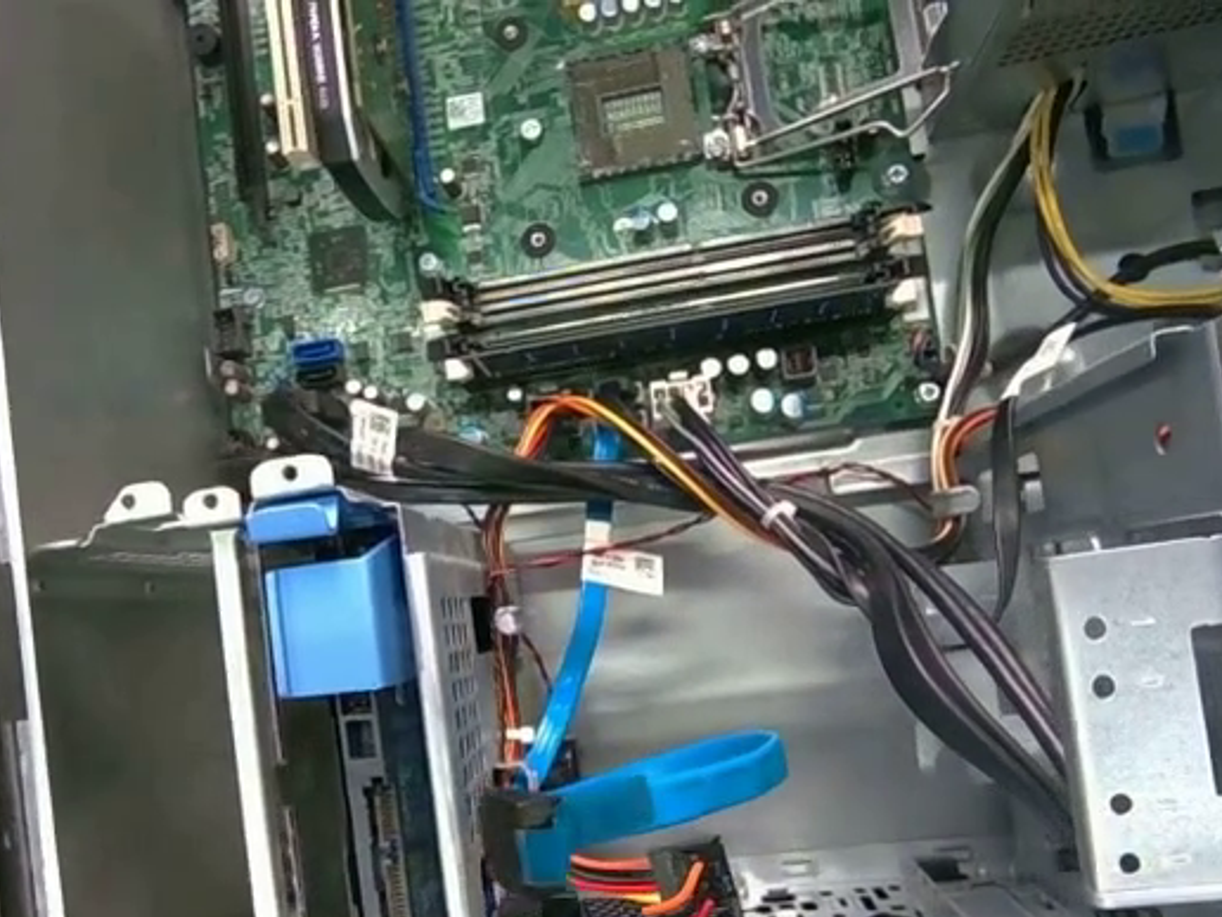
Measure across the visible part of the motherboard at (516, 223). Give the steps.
True size ~ 24.2 cm
Edges: (211, 223), (920, 223)
Size in the image = 920 - 211 = 709 px
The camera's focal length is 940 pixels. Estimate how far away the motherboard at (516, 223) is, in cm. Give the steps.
Depth = focal length * true size / size in the image = 940 * 24.2 / 709 = 32.1 cm
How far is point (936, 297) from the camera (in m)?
0.309
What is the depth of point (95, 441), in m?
0.244
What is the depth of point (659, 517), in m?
0.289
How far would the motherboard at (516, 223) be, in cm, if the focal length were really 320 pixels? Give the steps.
Depth = focal length * true size / size in the image = 320 * 24.2 / 709 = 10.9 cm
